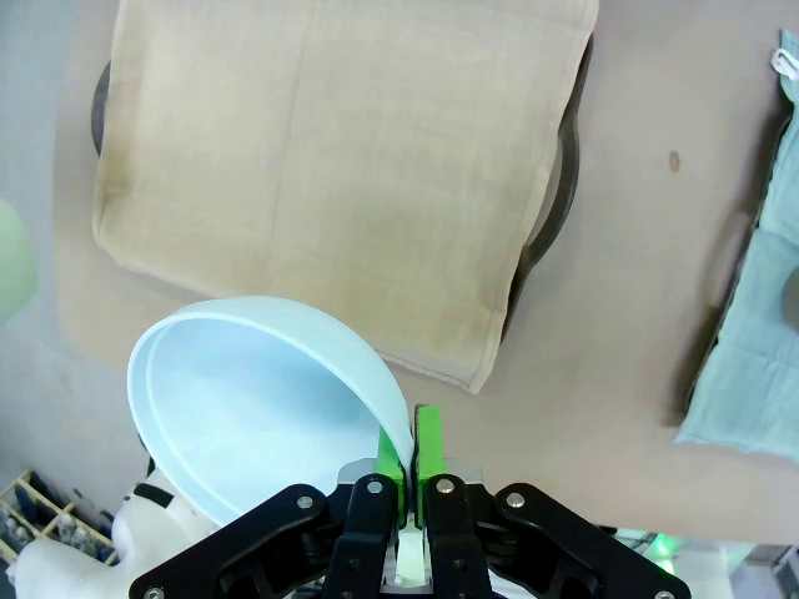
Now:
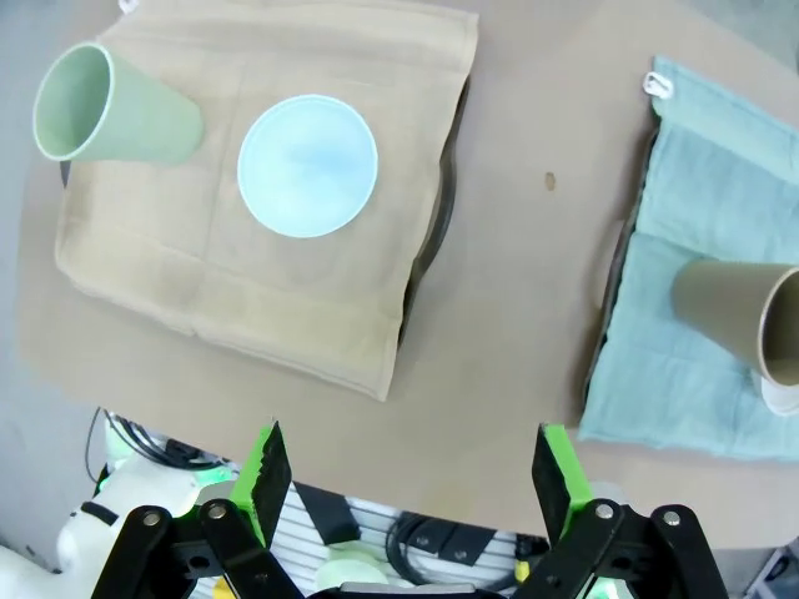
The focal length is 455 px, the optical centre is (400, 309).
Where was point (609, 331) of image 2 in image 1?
[721, 332]
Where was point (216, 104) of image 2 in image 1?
[278, 52]
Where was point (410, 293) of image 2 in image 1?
[517, 285]
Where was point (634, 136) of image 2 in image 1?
[762, 117]
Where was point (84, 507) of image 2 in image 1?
[137, 489]
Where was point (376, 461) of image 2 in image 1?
[461, 454]
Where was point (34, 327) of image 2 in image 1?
[75, 305]
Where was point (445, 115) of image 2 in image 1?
[564, 77]
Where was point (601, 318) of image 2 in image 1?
[716, 319]
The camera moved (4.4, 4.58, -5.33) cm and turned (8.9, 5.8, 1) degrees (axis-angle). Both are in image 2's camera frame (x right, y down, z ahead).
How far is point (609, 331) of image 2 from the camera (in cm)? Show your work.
In image 1: (721, 332)
Lens distortion: too large to triangulate
Depth by eye ~ 38.3 cm
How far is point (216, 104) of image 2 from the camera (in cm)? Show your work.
In image 1: (278, 52)
Lens distortion: too large to triangulate
Depth by eye ~ 38.2 cm
